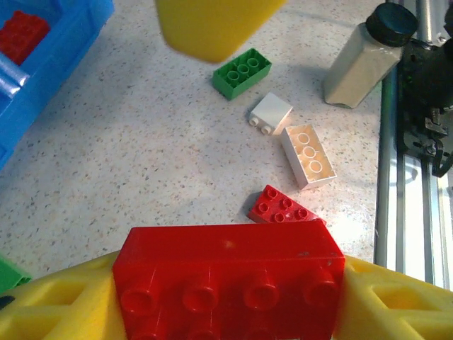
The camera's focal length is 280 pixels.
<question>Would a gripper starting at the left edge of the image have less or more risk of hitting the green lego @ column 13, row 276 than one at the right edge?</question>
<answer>More.</answer>
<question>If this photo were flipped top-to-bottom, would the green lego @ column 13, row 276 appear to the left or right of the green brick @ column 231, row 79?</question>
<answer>Left.</answer>
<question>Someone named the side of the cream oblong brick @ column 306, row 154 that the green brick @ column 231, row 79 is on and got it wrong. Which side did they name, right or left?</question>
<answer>Right.</answer>
